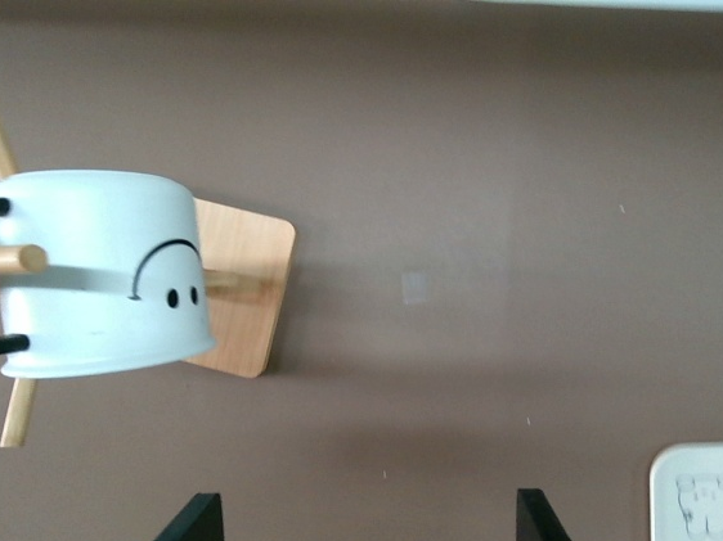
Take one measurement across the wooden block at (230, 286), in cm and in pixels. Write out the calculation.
Physical span ≈ 15.8 cm
Edge pixels: (213, 367), (247, 211)
Span in the image = √((247 - 213)² + (367 - 211)²) = 160 px
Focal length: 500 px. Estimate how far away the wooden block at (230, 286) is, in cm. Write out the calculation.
Distance = focal length × physical span / span in the image = 500 × 15.8 / 160 = 49.4 cm
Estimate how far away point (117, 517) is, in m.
0.51
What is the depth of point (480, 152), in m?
0.49
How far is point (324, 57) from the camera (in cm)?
49.0
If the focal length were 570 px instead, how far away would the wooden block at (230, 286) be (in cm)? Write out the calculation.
Distance = focal length × physical span / span in the image = 570 × 15.8 / 160 = 56.3 cm
